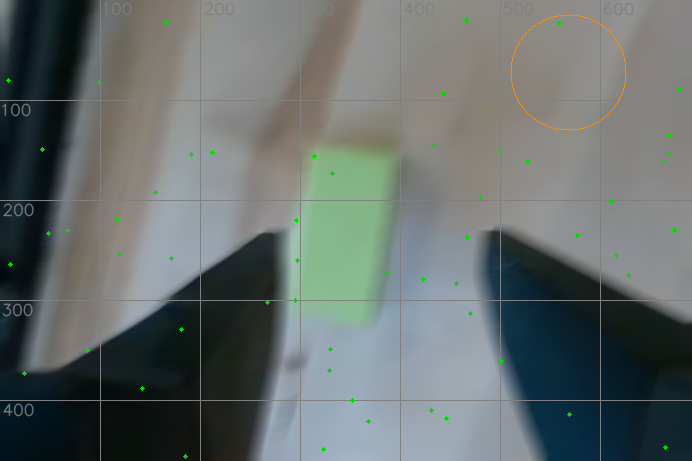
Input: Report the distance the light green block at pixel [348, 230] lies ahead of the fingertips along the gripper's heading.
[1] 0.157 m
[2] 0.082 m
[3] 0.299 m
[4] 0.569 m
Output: [2]
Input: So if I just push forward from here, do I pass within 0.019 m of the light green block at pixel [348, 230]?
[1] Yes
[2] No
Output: [2]
